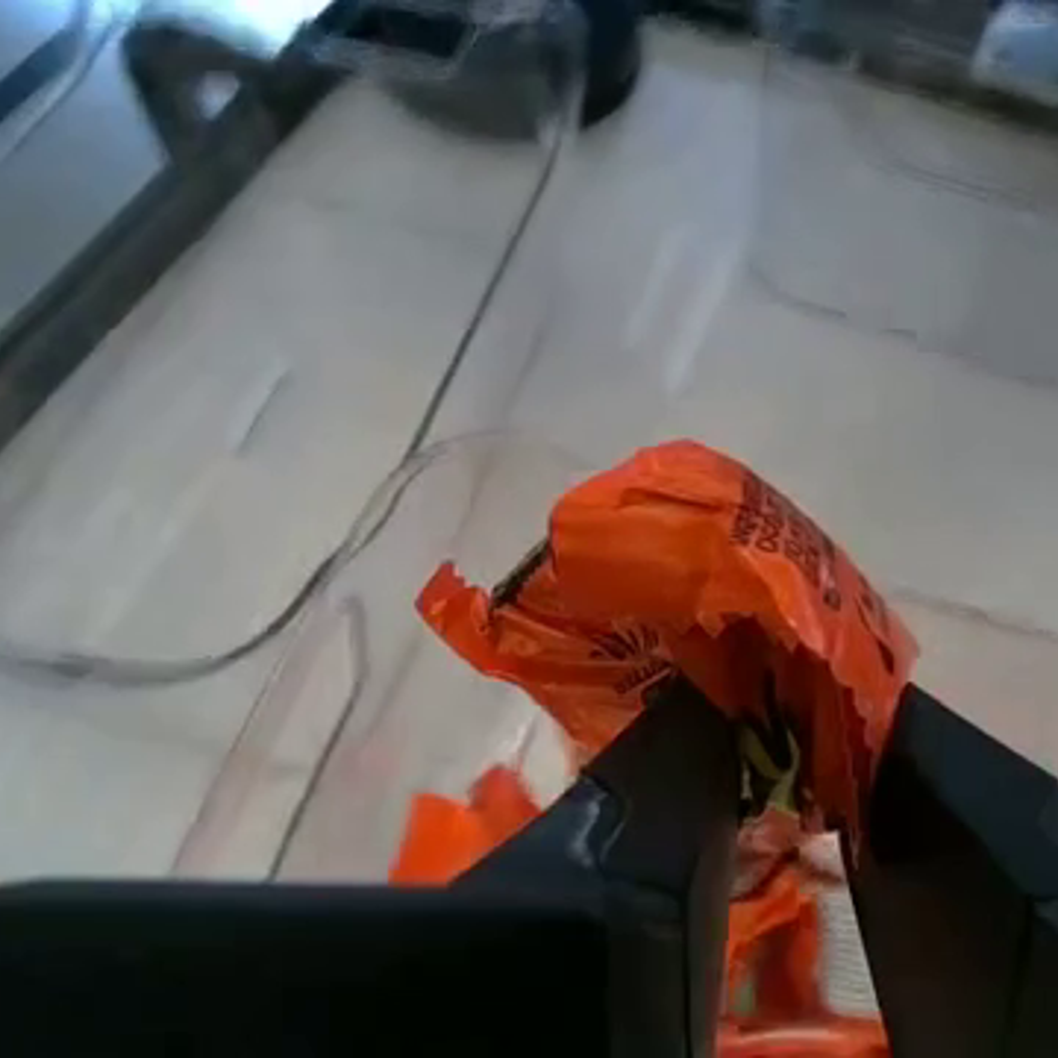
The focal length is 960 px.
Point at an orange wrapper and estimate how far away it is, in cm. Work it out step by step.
Position in the image: (689, 577)
Edges: (549, 521), (873, 765)
Apparent span = √((873 - 549)² + (765 - 521)²) = 406 px
Real span ≈ 3.9 cm
Depth = focal length · real span / apparent span = 960 · 3.9 / 406 = 9.2 cm
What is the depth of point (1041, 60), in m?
0.462
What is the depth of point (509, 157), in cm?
43.1
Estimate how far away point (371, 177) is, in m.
0.420
